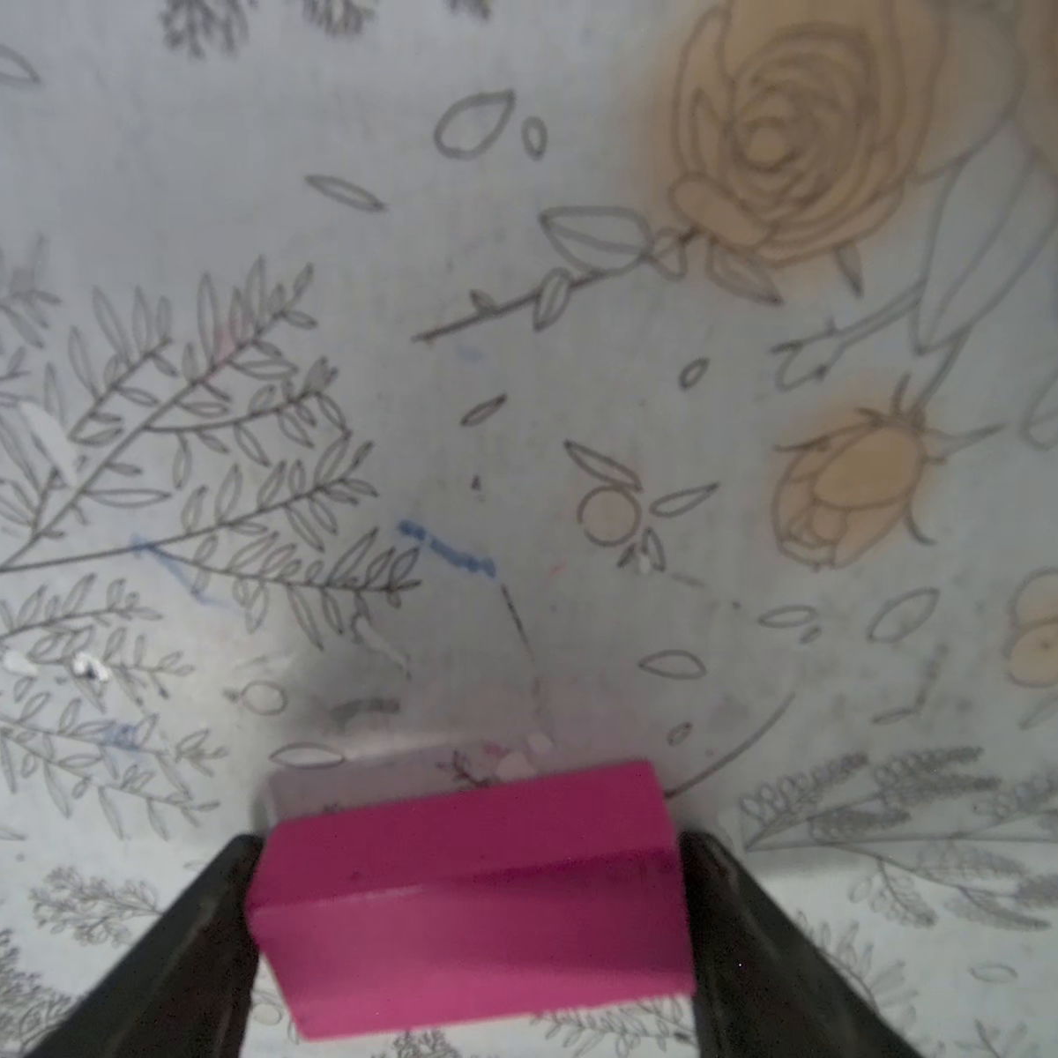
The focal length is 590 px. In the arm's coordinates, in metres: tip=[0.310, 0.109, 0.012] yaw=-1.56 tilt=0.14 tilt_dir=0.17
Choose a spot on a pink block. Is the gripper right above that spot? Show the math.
Pink block: at (499, 901)
Going straight down, the gripper lands at: (474, 867)
Error right in the picture ≈ 0.004 m
Error up in the picture ≈ 0.006 m, after correcting for the viewing angle (in raw pixels, the point is below the landing spot)
Picture right, in the arm's axes = (cos(yaw), sin(yaw)) = (cos(-1.56), sin(-1.56)) = (0.011, -1.000)
Picture up, in the arm's axes = (-sin(yaw), cos(yaw)) = (1.000, 0.011)
Move = error right × picture right + error up × picture up = 0.004 × (0.011, -1.000) + 0.006 × (1.000, 0.011) = (0.006, -0.004) m
Goal = tip + move = (0.310, 0.109) + (0.006, -0.004) = (0.316, 0.105) m
Distance to move = √(0.006² + (-0.004)²) = 0.007 m
Lined up (within 0.02 m)? 0.007 < 0.02, so yes
